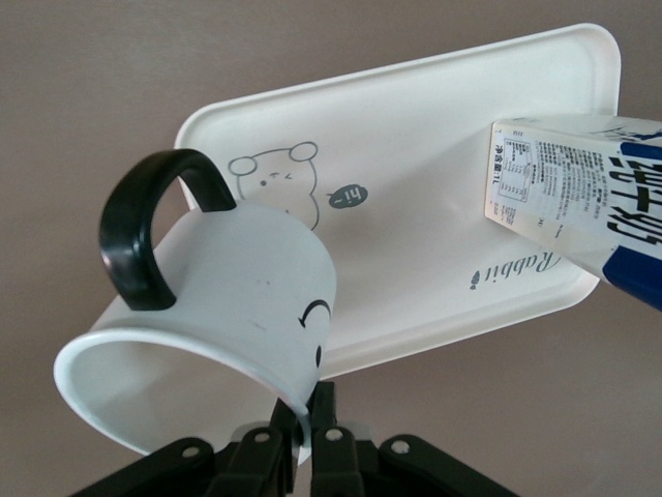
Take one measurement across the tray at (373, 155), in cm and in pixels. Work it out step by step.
True size ≈ 22.1 cm
Opposite edges: (390, 67), (451, 342)
Apparent size = sqrt((451 - 390)^2 + (342 - 67)^2) = 282 px
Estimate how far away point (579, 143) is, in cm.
21.5
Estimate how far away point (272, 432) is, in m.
0.119
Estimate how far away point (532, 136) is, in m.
0.250
